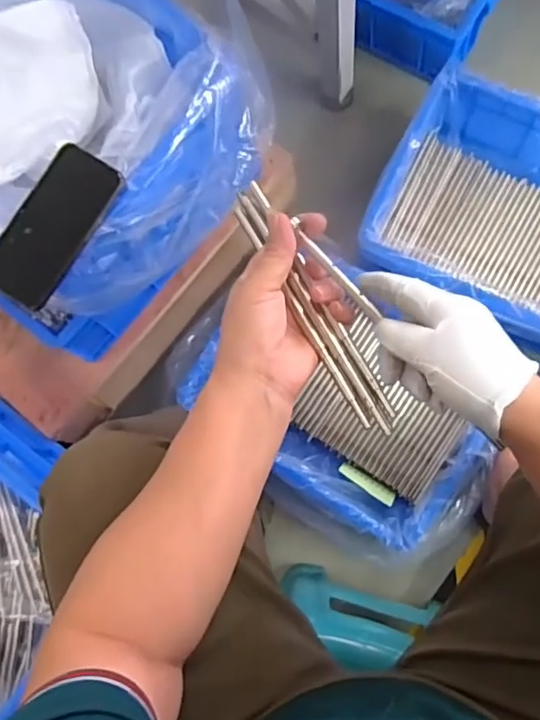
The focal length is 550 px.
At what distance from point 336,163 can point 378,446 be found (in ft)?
1.678

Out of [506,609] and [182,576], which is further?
[506,609]

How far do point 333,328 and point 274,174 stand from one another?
1.834 feet

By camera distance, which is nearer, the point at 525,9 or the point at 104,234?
the point at 104,234

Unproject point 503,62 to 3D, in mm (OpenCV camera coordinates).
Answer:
(469, -576, 1155)

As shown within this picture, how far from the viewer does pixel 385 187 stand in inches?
33.94

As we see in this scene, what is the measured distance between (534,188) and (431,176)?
0.168 metres

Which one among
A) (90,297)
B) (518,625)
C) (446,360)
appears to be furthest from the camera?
(90,297)

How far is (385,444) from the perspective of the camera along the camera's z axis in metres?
0.805

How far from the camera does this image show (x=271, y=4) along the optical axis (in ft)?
3.061

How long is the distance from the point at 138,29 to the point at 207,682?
0.661 meters

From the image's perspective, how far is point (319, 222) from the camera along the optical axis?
0.407 meters

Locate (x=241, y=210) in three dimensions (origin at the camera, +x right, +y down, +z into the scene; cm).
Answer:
(-2.0, -11.5, 46.3)

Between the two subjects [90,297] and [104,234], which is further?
[90,297]

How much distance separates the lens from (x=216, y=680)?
1.237 ft

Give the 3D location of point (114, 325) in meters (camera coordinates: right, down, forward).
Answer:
(-0.222, -0.043, 0.827)

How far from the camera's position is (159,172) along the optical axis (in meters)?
0.608

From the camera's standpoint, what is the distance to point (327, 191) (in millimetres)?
1001

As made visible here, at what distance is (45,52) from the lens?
65.5 centimetres

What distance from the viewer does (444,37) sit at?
3.060 ft

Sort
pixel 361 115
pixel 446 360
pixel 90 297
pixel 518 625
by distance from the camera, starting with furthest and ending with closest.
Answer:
pixel 361 115 > pixel 90 297 > pixel 518 625 > pixel 446 360

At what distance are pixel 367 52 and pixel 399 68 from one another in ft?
0.202

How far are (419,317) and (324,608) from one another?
419mm
